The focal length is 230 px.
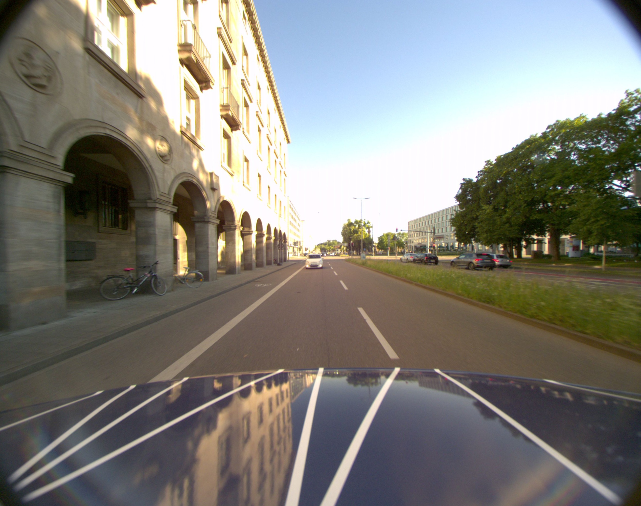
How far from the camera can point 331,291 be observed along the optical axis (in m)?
9.56

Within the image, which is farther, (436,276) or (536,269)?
(536,269)

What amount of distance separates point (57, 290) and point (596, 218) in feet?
94.7

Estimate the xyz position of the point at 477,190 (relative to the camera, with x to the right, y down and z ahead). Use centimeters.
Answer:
(2257, -938, 3271)

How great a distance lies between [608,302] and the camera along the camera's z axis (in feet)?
16.4

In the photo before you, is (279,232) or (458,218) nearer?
(279,232)

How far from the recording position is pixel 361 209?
30.2 meters

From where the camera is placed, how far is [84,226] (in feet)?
28.6

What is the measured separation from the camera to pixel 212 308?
7050 mm

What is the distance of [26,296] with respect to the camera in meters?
4.35

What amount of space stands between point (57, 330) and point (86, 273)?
5.54 metres

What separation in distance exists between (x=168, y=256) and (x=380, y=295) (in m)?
8.05

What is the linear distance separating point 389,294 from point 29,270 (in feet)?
30.8

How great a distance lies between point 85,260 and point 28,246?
17.6 ft

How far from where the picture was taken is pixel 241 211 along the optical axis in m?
16.0

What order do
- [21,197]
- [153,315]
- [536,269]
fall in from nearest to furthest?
1. [21,197]
2. [153,315]
3. [536,269]

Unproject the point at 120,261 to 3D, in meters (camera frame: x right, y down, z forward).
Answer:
(-9.14, 0.25, 10.23)

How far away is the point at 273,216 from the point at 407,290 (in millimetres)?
20452

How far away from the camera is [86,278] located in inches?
345

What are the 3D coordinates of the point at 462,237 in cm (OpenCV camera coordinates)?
(2330, -298, 3731)

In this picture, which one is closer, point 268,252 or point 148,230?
point 148,230

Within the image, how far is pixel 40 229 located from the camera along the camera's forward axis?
15.0 ft

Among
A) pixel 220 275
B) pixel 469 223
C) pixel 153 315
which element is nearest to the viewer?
pixel 153 315
